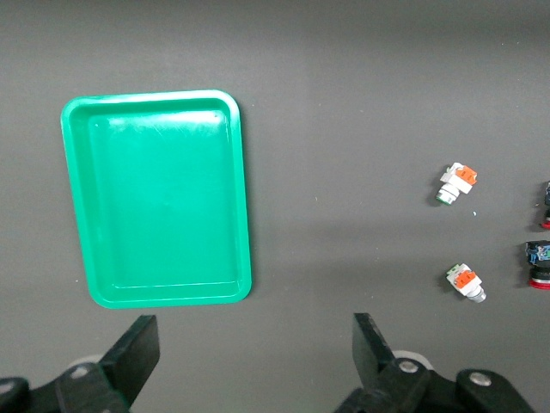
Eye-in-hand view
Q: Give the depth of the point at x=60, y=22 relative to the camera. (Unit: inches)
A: 19.2 inches, roughly.
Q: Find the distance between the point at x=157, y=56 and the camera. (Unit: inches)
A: 19.6 inches or so.
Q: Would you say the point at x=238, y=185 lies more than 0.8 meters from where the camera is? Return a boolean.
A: false
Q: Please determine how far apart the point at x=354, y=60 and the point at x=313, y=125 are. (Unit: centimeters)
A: 11.3 centimeters
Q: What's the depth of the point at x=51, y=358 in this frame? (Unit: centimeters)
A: 58.9 centimeters, roughly.
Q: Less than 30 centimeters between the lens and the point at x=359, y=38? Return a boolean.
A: false
